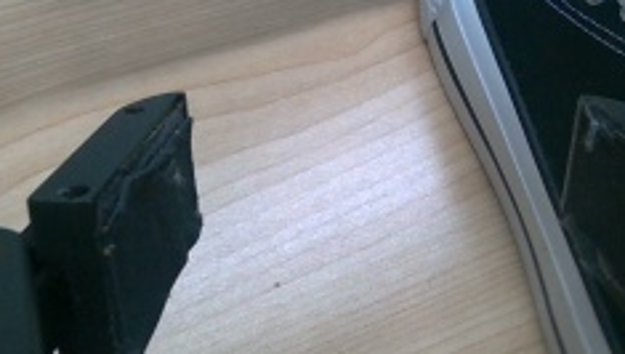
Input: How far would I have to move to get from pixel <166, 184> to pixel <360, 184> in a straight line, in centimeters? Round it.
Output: 10
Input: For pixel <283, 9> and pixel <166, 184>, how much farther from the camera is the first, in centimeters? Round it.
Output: 12
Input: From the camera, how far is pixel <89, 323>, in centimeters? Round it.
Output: 8
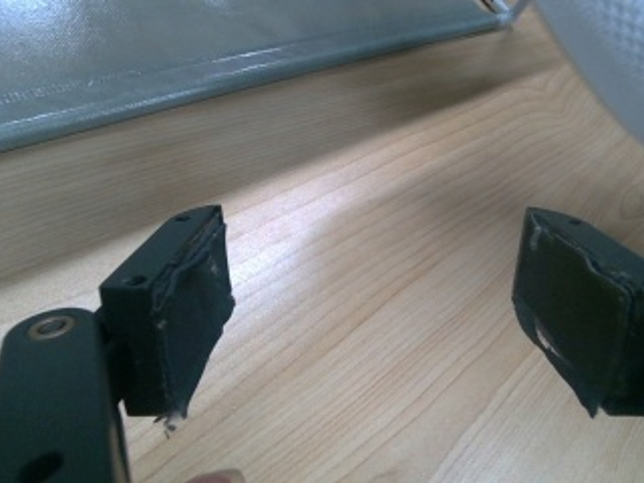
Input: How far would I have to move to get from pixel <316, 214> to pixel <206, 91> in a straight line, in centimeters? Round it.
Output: 9
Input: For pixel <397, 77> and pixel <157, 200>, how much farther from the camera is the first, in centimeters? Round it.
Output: 10
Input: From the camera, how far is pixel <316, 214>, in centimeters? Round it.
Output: 22
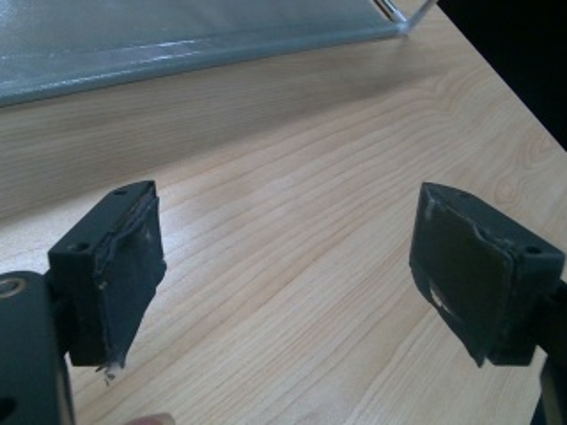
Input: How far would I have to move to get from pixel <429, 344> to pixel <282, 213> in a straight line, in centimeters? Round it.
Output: 12
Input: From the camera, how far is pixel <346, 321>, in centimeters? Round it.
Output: 21
